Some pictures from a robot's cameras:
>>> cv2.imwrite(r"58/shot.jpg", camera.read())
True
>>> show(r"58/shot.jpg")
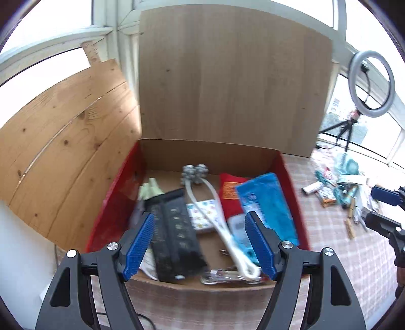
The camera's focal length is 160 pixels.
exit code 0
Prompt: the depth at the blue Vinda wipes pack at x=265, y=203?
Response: approx. 21.4cm

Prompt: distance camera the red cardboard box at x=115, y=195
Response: approx. 21.5cm

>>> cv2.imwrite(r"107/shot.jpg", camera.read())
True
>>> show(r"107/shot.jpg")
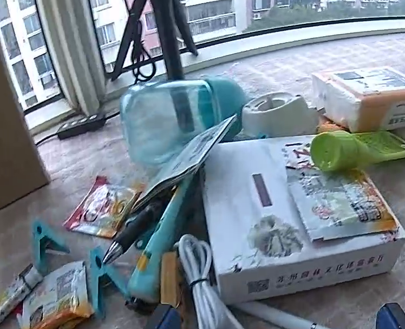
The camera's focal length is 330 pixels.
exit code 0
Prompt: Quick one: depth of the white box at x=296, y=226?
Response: approx. 18.5cm

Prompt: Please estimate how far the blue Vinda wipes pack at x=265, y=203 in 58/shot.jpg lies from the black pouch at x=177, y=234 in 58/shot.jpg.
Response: approx. 13.9cm

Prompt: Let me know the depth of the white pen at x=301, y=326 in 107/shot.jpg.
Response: approx. 16.9cm

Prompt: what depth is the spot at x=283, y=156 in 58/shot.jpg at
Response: approx. 41.3cm

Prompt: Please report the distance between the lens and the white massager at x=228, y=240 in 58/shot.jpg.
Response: approx. 20.8cm

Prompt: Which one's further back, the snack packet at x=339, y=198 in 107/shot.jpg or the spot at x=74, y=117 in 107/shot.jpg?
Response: the spot at x=74, y=117 in 107/shot.jpg

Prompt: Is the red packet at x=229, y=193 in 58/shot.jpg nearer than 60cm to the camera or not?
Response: yes

